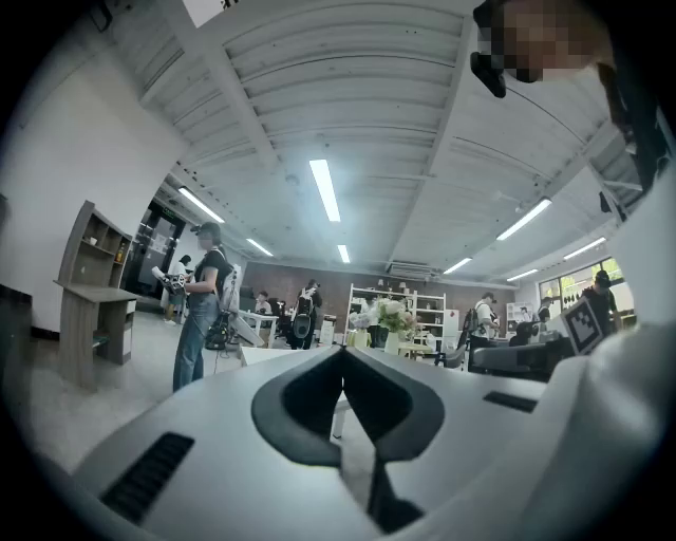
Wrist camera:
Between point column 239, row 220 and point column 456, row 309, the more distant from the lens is point column 456, row 309.
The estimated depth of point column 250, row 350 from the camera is 0.74 meters.
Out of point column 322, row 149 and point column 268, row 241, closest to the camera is point column 322, row 149.
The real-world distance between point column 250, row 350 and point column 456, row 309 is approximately 5.60 meters.
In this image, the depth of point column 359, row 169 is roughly 1.97 meters.
